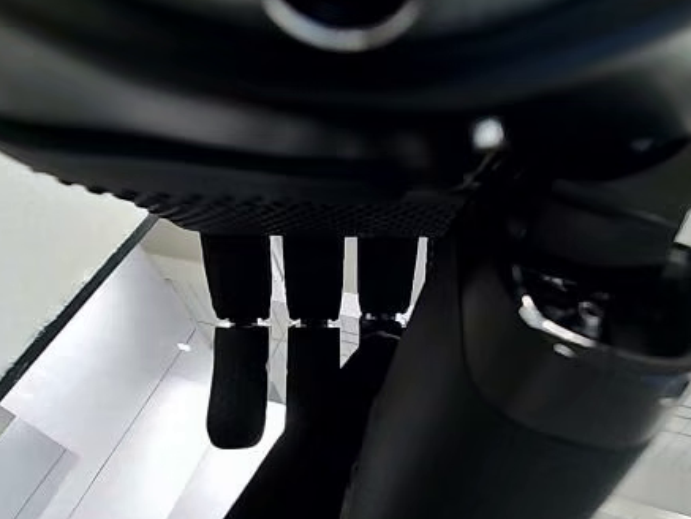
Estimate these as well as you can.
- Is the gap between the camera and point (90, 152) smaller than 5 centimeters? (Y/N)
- N
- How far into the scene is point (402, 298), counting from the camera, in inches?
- I'd estimate 5.9 inches.
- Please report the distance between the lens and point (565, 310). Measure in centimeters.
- About 6.1 centimeters from the camera.
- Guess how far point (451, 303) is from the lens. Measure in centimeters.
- Depth: 6.7 centimeters.
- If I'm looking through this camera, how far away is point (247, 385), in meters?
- About 0.145 meters.
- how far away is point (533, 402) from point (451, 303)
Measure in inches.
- Around 0.7 inches.
